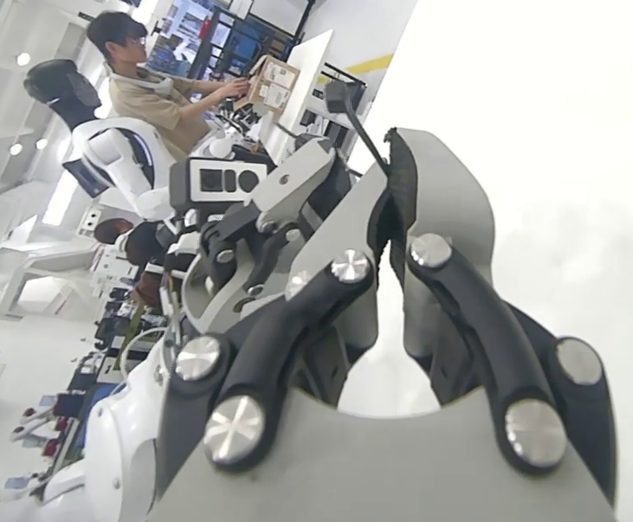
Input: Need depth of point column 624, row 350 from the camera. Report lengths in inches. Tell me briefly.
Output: Somewhere near 7.7 inches.
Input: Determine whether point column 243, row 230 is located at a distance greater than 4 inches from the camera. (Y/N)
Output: Y
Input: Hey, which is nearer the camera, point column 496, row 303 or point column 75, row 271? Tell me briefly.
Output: Point column 496, row 303, by the look of it.
